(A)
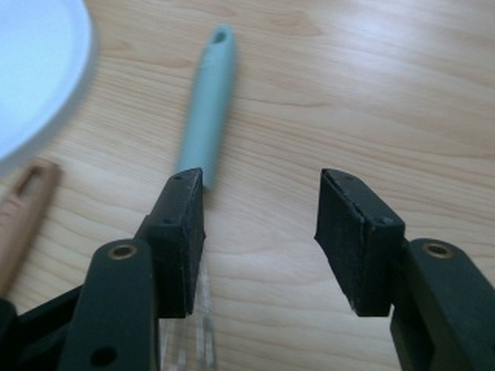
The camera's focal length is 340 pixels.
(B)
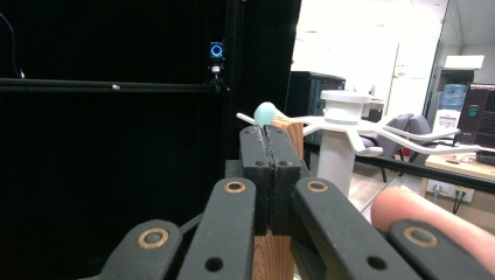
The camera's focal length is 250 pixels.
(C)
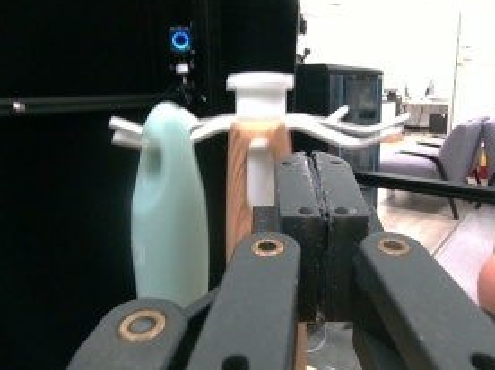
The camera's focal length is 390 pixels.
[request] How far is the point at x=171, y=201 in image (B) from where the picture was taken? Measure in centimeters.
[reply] About 128.7 cm.
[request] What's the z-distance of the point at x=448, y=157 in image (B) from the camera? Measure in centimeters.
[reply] About 128.9 cm.
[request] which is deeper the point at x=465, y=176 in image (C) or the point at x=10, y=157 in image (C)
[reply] The point at x=465, y=176 in image (C).
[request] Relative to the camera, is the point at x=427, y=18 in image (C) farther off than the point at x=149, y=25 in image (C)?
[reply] Yes.
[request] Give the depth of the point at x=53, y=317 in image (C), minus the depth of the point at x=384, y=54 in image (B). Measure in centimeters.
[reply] -269.8 cm.
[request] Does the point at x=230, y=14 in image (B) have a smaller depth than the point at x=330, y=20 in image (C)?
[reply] Yes.
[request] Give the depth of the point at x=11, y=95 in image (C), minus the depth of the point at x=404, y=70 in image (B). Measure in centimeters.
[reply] -274.0 cm.
